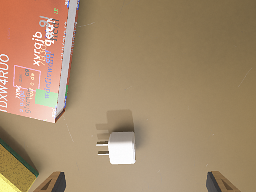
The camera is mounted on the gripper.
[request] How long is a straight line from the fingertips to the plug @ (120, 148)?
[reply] About 93 mm
